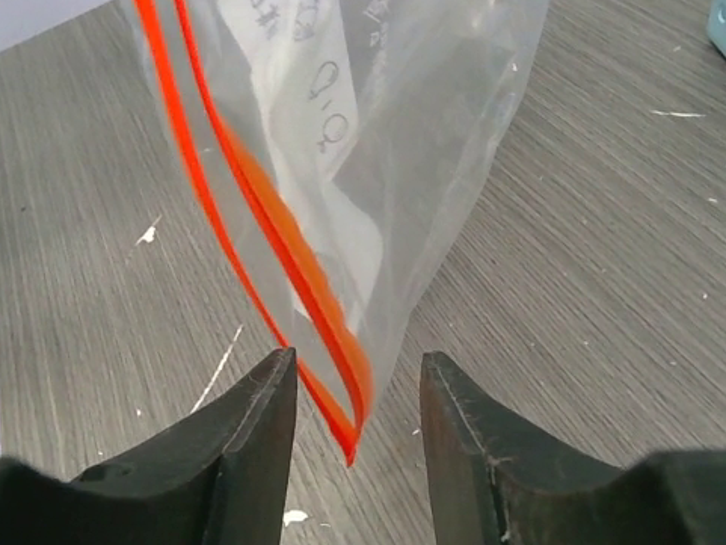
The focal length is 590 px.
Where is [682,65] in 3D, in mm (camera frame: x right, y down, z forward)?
(177, -114, 328)

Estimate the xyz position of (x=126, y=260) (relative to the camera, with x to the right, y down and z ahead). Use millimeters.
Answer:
(-132, -7, 330)

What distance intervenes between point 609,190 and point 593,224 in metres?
0.023

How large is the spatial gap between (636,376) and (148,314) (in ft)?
0.750

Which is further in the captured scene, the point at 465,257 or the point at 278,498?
the point at 465,257

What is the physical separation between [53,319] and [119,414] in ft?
0.267

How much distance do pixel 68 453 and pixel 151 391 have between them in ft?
0.145

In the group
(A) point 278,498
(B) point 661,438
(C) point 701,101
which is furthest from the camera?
(C) point 701,101

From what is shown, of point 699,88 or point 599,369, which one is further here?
point 699,88

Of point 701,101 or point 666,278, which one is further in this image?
point 701,101

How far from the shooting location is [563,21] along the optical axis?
14.78 inches

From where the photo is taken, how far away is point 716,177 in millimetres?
277

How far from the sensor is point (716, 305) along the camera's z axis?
0.238m

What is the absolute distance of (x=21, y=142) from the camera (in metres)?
0.430

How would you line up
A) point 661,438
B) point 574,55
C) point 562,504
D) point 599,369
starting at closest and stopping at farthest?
point 562,504 → point 661,438 → point 599,369 → point 574,55

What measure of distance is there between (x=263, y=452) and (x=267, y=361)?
0.137ft

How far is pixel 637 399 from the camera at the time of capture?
22.2cm

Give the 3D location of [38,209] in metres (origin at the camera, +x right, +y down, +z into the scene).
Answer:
(-0.207, -0.040, 0.377)

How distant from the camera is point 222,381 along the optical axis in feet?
0.877

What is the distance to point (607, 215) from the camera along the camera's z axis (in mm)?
277

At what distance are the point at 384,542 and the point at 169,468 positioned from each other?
0.511 feet

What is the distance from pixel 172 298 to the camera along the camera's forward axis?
30.5cm

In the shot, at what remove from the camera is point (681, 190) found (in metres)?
0.276
